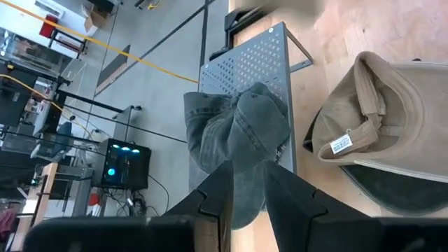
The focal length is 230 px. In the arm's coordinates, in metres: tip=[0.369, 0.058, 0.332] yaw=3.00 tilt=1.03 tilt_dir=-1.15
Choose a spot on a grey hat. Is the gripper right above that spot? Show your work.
Grey hat: pixel (238, 140)
Spot straight below the gripper: (382, 216)
Error right in the image ~ -0.108 m
Error up in the image ~ 0.089 m
Image right, in the arm's axes = (cos(yaw), sin(yaw)) = (cos(3.00), sin(3.00)) = (-0.990, 0.141)
Image up, in the arm's axes = (-sin(yaw), cos(yaw)) = (-0.141, -0.990)
Move = error right * image right + error up * image up = -0.108 * (-0.990, 0.141) + 0.089 * (-0.141, -0.990) = (0.094, -0.103) m
New position = tip + move = (0.369, 0.058) + (0.094, -0.103) = (0.463, -0.045) m
Length of the move = sqrt(0.094**2 + (-0.103)**2) = 0.139 m
Lined up (within 0.02 m)? 0.139 >= 0.02, so no
